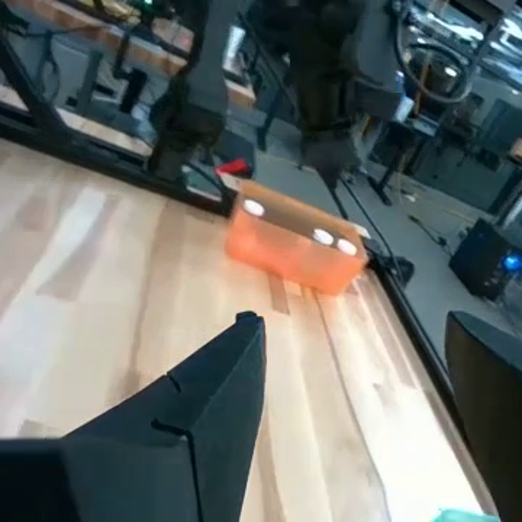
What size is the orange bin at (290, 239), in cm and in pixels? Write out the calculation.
Physical span ≈ 18.3 cm
Edge pixels: (232, 215), (362, 269)
Apparent span = √((362 − 232)² + (269 − 215)²) = 141 px
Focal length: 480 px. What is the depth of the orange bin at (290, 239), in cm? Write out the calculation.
Distance from the camera = focal length × physical span / apparent span = 480 × 18.3 / 141 = 62.3 cm
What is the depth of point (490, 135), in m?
5.082
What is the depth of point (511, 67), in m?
4.890
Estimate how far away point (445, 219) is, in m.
4.906
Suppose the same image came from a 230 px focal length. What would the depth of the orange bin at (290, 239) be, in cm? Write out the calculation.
Distance from the camera = focal length × physical span / apparent span = 230 × 18.3 / 141 = 29.9 cm
